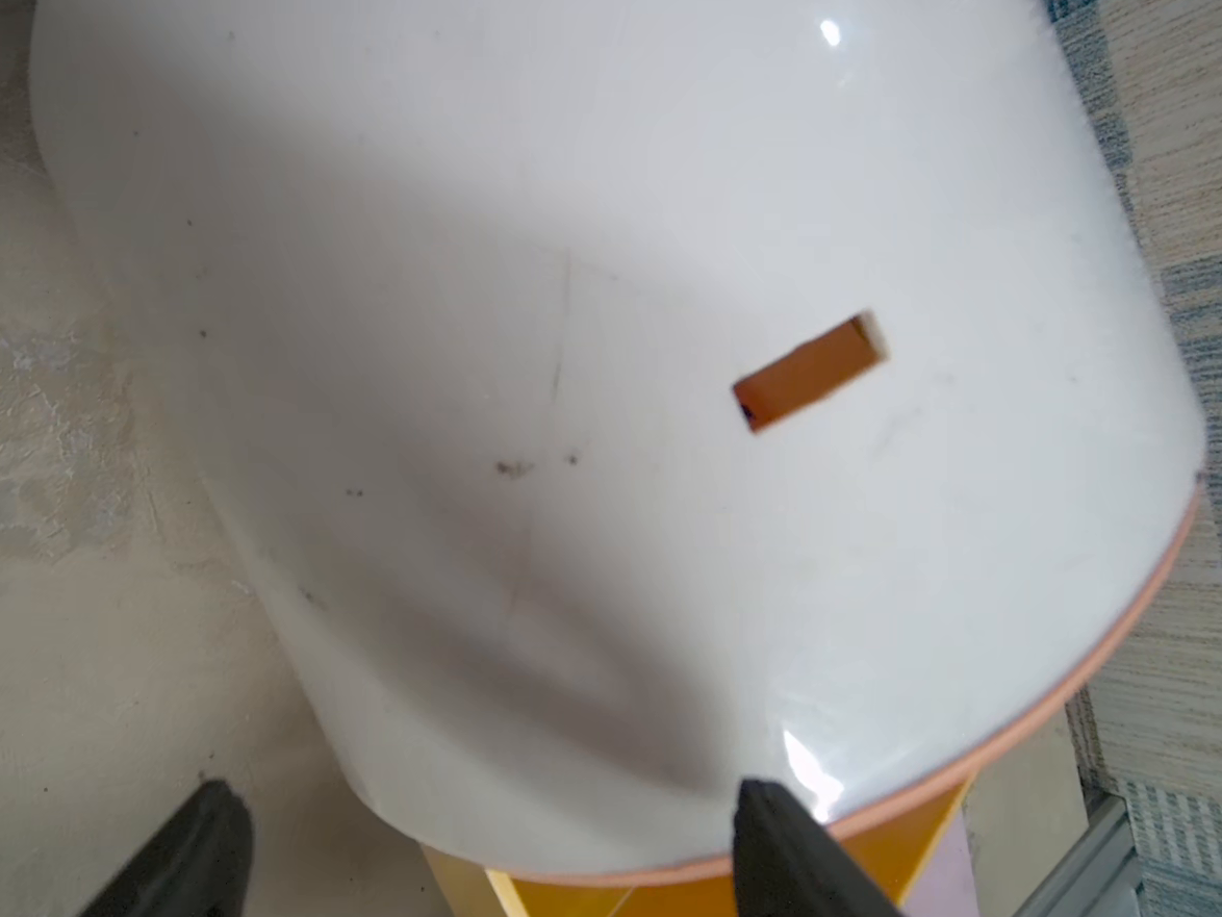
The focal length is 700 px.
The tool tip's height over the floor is 21 cm.
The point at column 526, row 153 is 22 cm above the floor.
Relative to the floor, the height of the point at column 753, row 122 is 24 cm.
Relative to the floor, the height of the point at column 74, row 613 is 0 cm.
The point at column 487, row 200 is 22 cm above the floor.
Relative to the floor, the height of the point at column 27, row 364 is 0 cm.
